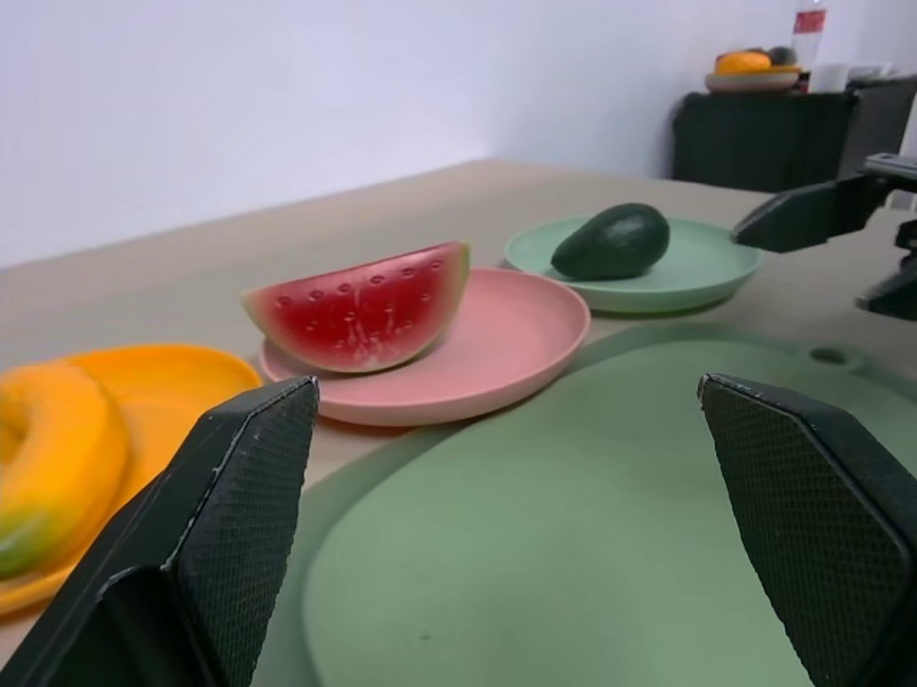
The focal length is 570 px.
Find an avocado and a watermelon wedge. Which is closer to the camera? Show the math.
Avocado: at (622, 242), depth ≈ 40.7 cm
Watermelon wedge: at (367, 318), depth ≈ 31.8 cm
Comparison: 31.8 < 40.7
Closer to the camera: watermelon wedge
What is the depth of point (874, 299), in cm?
19.7
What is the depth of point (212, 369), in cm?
31.9
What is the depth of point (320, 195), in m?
0.82
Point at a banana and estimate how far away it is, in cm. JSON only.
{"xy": [65, 457], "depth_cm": 22.7}
